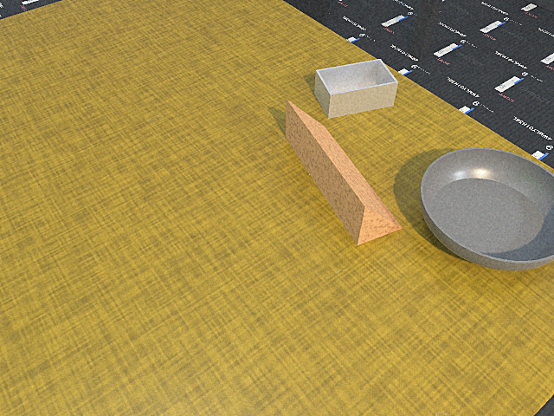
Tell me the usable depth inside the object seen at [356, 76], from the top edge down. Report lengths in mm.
27 millimetres
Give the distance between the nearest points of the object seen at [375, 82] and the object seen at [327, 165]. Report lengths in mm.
13 millimetres
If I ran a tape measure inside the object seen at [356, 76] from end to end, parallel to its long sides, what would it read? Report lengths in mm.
67 millimetres
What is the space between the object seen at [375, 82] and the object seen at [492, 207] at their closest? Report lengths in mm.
105 millimetres
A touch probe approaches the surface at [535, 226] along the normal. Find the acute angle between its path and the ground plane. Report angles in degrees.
90°
